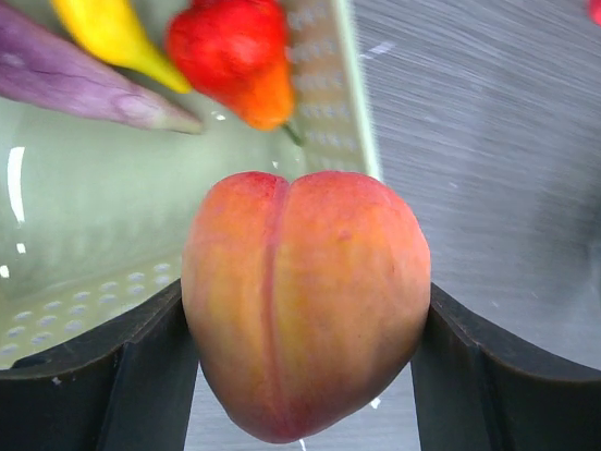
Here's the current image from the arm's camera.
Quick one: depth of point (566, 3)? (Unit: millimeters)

307 mm

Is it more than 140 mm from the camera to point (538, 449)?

no

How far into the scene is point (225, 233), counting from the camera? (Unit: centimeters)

10.3 cm

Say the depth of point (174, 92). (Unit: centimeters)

23.7 cm

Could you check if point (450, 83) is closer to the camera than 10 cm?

no

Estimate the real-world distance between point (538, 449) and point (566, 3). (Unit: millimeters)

352 mm

